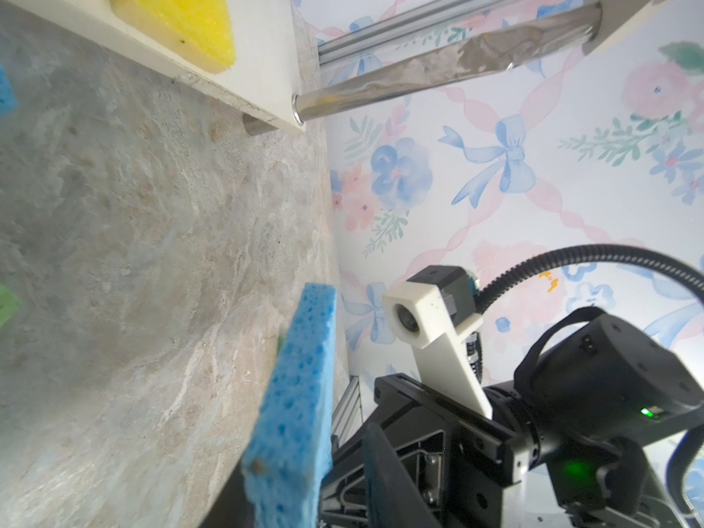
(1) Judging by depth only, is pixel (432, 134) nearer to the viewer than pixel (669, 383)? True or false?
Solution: False
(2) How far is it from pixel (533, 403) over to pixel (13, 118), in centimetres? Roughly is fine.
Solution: 34
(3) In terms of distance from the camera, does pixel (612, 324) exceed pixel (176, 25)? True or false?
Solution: True
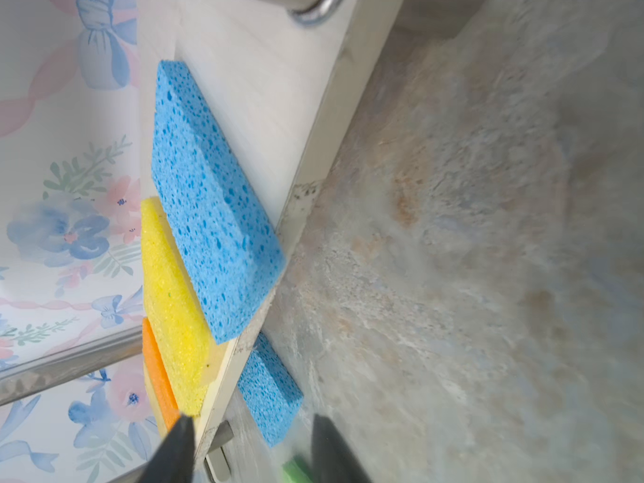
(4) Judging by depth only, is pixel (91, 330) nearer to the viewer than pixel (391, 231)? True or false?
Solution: False
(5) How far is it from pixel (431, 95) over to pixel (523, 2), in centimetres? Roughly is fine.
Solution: 3
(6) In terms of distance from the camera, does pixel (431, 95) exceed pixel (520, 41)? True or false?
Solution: True
